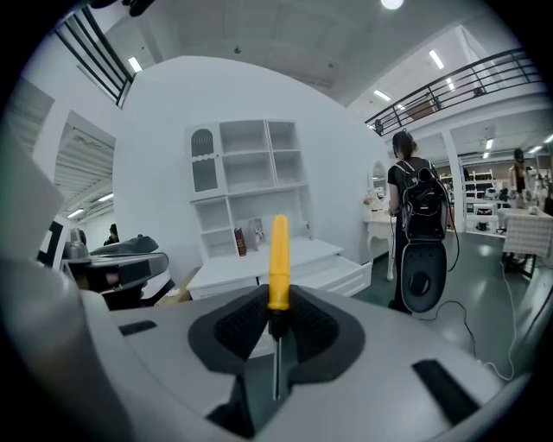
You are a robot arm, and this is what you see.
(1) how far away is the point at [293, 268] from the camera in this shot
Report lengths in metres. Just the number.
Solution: 0.770
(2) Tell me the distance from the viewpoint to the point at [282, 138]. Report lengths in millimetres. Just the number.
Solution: 1292
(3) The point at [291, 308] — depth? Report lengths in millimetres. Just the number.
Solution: 97
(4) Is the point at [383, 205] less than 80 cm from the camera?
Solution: No
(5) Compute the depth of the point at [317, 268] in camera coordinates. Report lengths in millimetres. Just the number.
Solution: 834
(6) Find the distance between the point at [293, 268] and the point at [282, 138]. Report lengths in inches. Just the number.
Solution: 51.2
